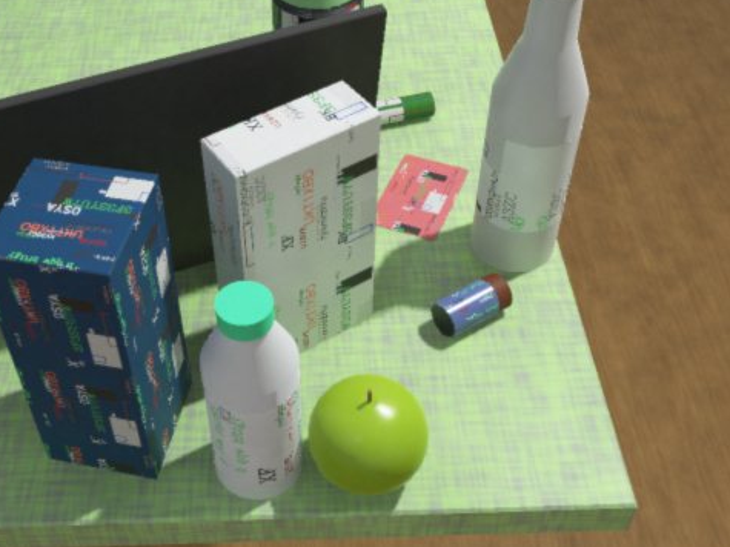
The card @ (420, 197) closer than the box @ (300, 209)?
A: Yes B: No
B
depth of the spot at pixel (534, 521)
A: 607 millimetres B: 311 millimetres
A
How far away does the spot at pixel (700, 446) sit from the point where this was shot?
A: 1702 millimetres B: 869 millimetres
A
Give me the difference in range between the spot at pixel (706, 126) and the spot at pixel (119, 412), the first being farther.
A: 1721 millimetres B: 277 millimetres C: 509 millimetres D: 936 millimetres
A
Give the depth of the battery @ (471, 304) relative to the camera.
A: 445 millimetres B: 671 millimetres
B
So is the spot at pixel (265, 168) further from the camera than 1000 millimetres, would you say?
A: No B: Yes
A
